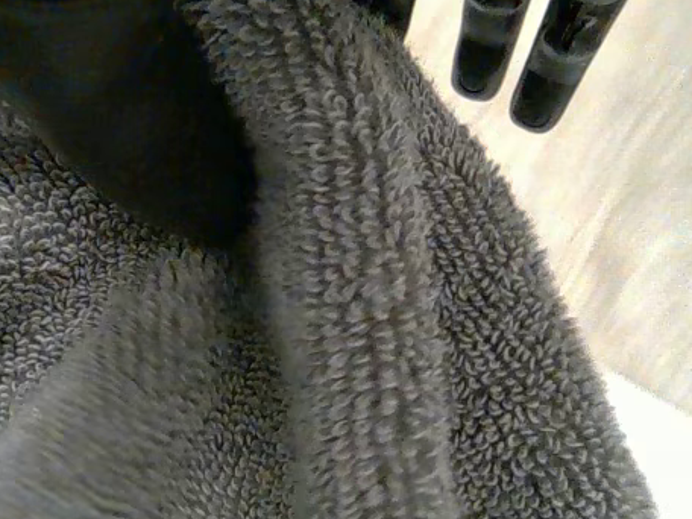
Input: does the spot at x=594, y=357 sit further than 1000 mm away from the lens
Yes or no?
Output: No.
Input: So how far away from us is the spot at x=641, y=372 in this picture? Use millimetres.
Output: 598 mm.
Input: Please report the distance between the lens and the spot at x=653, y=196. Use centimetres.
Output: 59 cm.
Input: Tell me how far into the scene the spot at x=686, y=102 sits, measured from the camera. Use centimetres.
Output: 57 cm.
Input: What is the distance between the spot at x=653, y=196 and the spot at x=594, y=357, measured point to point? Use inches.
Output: 7 in.
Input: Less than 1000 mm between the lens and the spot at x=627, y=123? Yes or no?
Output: Yes.
